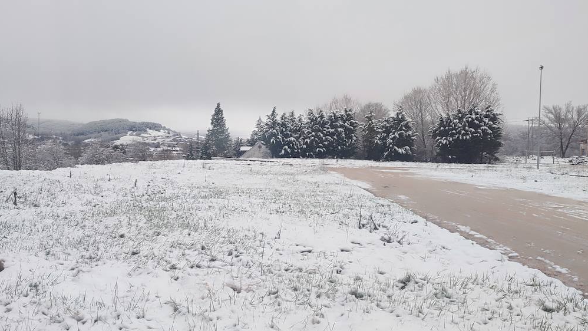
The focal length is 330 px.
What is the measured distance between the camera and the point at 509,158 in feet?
208

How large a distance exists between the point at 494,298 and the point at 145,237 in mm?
6589

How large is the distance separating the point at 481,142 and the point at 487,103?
451 inches

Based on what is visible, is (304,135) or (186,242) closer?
(186,242)

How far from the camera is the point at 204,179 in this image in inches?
841

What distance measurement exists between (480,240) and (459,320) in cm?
471

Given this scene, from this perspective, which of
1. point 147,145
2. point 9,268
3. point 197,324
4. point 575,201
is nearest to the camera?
point 197,324

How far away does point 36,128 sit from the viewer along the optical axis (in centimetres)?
4235

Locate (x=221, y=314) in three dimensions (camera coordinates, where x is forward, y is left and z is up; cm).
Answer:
(431, 98, -195)

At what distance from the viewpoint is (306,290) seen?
5227 mm

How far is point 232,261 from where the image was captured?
625 centimetres

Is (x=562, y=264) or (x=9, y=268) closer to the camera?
(x=9, y=268)

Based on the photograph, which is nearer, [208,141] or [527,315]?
[527,315]

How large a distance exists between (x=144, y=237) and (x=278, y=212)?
464 centimetres

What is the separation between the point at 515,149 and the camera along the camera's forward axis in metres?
87.0

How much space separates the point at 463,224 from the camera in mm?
10395

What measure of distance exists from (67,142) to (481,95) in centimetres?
8637

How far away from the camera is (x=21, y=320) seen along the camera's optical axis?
3666mm

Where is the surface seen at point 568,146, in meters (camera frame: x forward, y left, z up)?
(74.10, -54.62, 4.10)

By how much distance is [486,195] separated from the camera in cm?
1683

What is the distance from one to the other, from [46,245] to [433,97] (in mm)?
66806

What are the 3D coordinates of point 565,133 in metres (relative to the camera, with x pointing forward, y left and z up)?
(75.47, -55.21, 6.98)

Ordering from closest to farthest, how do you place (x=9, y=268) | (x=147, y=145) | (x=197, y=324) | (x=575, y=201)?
(x=197, y=324)
(x=9, y=268)
(x=575, y=201)
(x=147, y=145)
